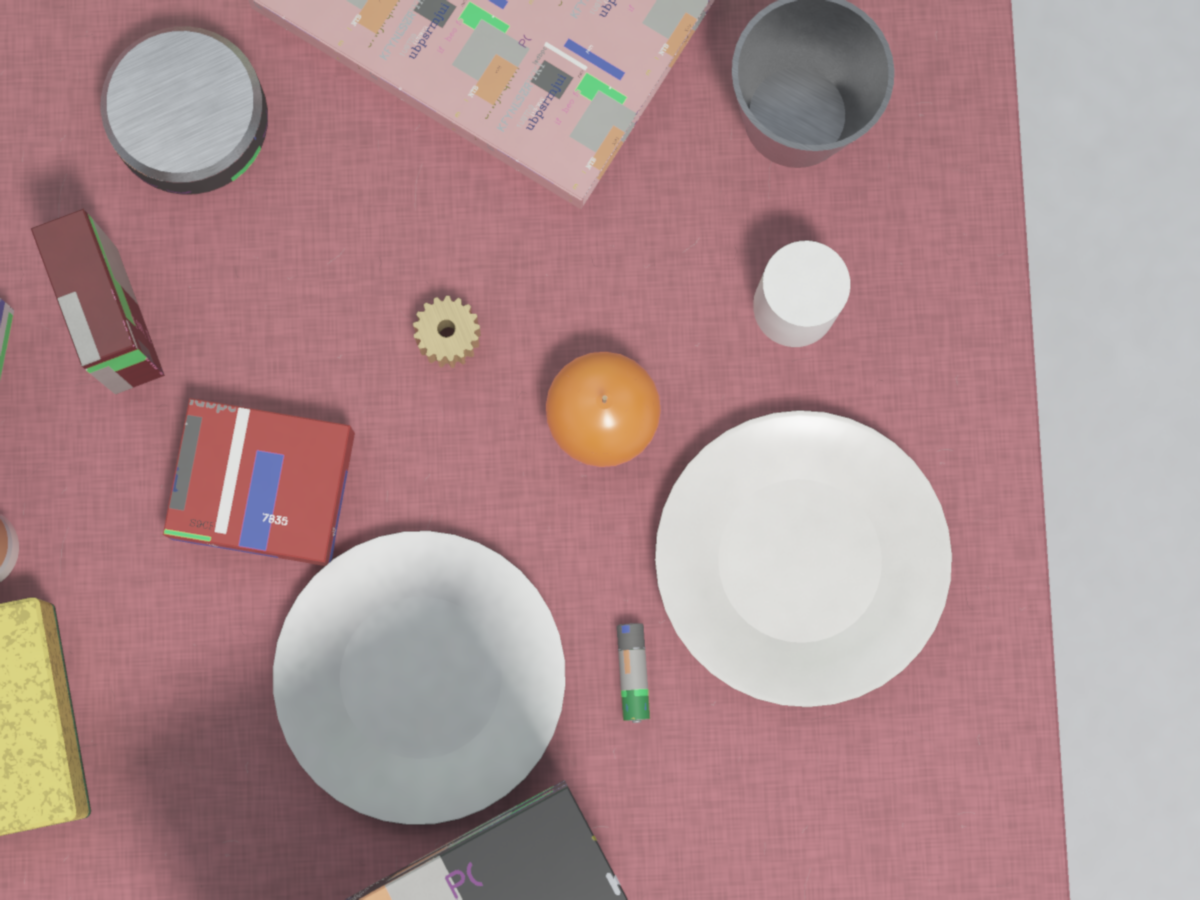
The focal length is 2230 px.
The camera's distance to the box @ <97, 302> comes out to 44 inches.
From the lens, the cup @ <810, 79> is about 48 inches away.
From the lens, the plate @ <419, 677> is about 46 inches away.
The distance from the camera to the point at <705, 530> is 46 inches.
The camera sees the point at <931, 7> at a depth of 48 inches.
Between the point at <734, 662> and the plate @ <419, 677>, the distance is 6 inches.
